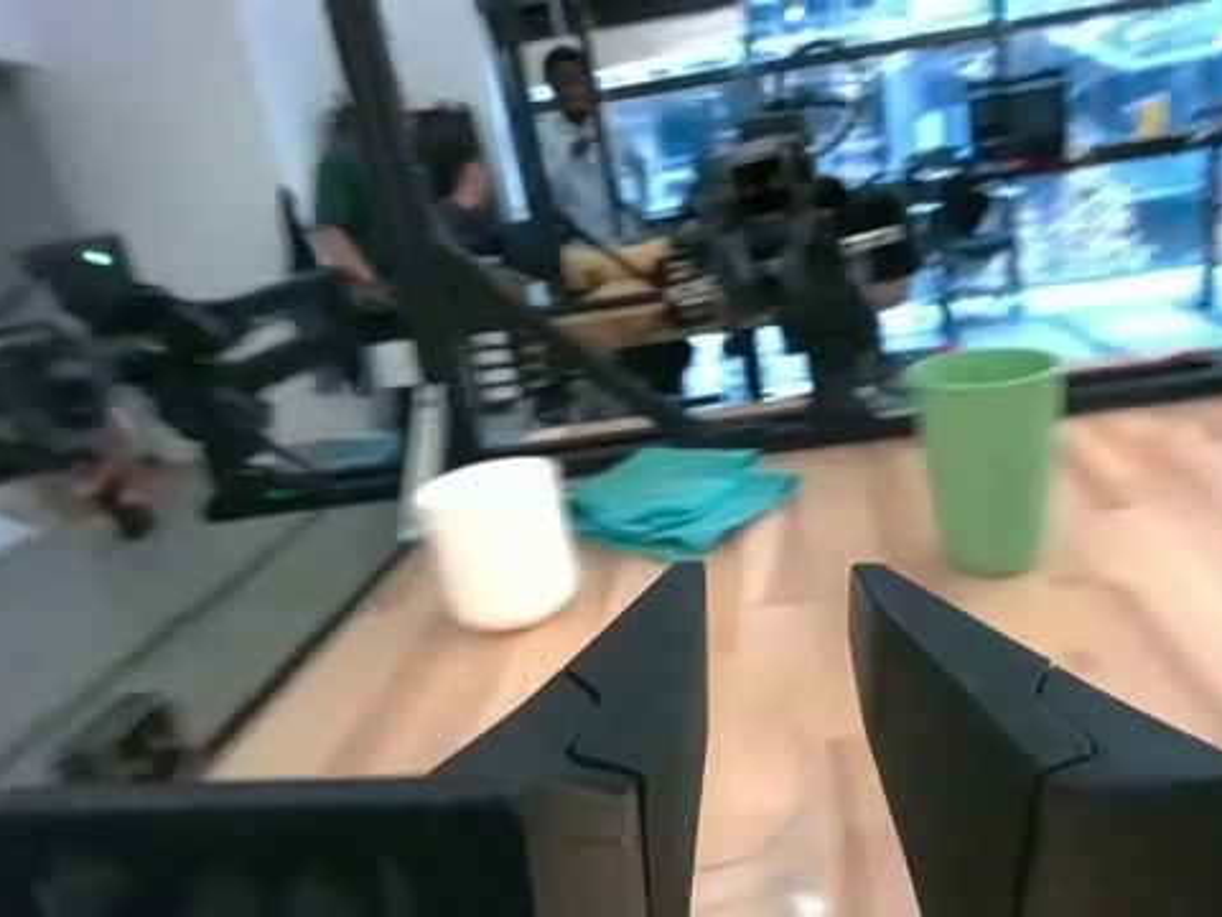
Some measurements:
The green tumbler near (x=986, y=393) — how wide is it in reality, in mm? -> I'd estimate 68 mm.
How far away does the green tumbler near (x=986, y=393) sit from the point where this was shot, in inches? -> It's roughly 18 in from the lens.
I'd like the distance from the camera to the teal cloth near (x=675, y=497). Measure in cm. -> It's roughly 67 cm from the lens.
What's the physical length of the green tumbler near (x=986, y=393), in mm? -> 138 mm end to end.
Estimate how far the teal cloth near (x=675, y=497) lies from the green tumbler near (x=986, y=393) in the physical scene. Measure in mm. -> Roughly 289 mm in a straight line.
